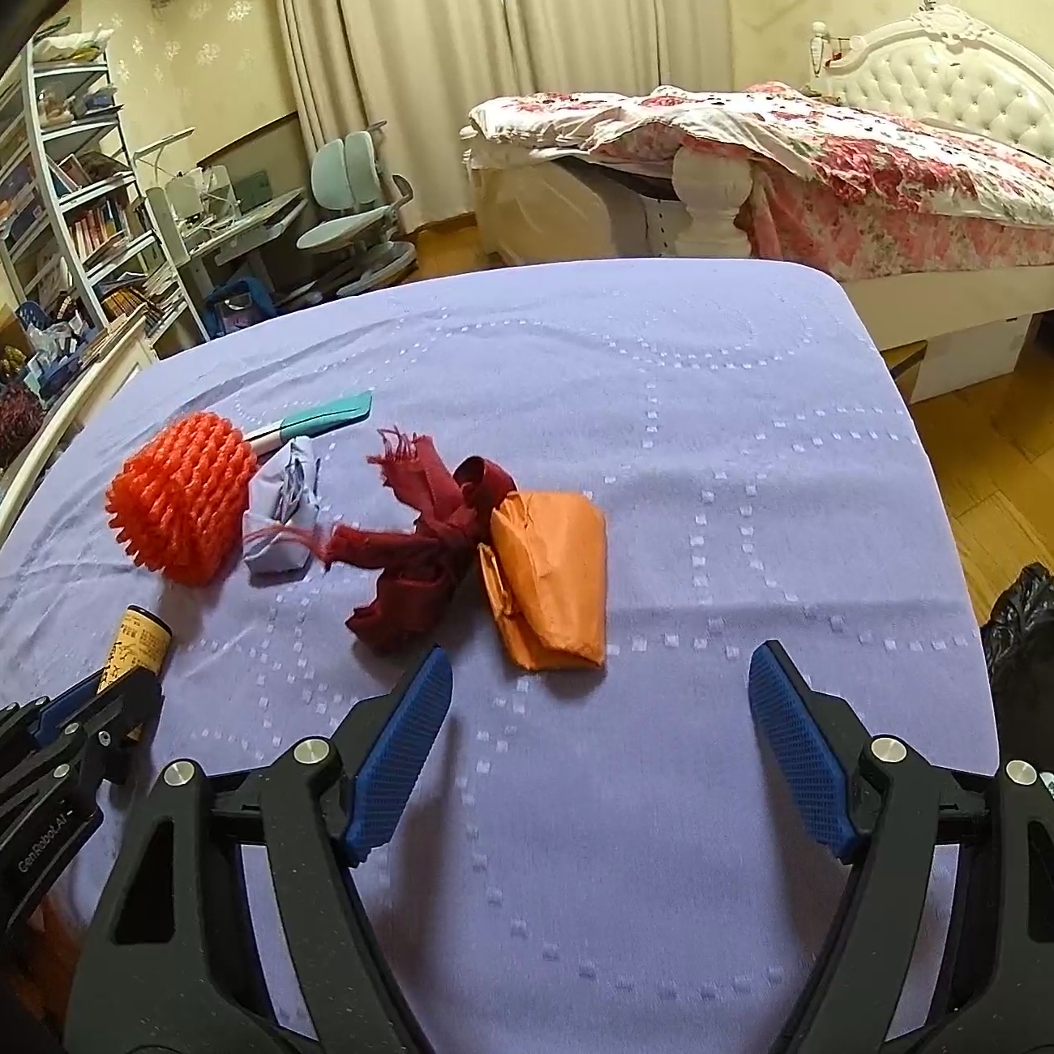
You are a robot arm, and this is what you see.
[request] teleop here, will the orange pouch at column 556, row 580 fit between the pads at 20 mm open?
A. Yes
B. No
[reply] B
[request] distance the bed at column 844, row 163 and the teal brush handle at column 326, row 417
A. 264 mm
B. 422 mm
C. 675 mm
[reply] C
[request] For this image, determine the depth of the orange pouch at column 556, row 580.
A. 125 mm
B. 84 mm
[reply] A
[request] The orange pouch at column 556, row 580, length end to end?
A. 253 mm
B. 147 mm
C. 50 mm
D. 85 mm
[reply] C
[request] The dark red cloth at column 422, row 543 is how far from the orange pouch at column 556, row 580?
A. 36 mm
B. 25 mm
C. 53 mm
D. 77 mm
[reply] A
